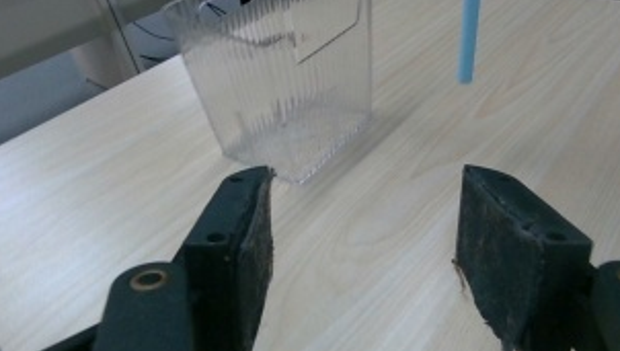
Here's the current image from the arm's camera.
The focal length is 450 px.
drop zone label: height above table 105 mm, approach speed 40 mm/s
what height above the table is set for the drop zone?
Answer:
The drop zone height is set to 105 mm above the table.
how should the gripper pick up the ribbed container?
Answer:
Grip it gently by its sides, since the clear walls look thin and could crack or slip.
Report the depth value at the spot at x=448, y=27. (in centimeters) Reply in plain English.
Answer:
The z-distance from the camera to the spot at x=448, y=27 is 46.7 cm.
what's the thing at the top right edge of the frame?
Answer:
A thin blue stick or tube
Tell me the distance between the camera and the holder seen at x=280, y=62. (in centimeters) Reply in plain English.
Answer:
The holder seen at x=280, y=62 sits 24.7 cm from the camera.
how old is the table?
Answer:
Can't tell from the photo
